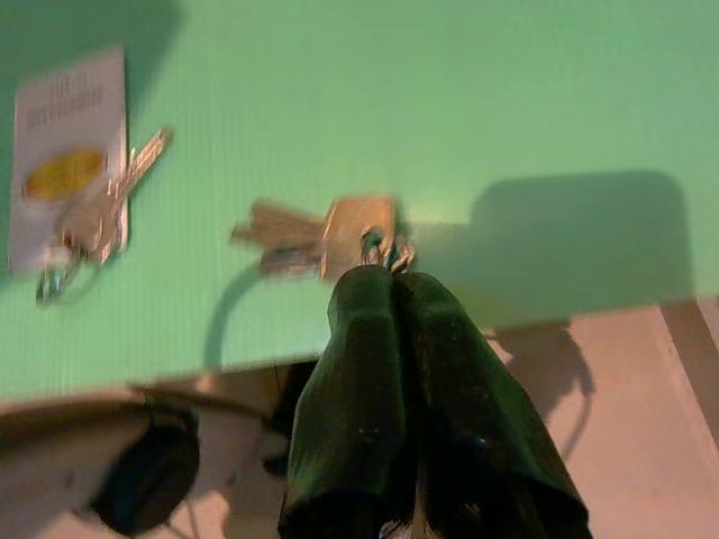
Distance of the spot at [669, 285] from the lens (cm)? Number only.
10.5
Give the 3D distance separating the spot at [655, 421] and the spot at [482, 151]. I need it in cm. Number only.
58.7
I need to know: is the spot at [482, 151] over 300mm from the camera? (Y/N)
N
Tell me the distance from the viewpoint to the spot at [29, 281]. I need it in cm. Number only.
15.0
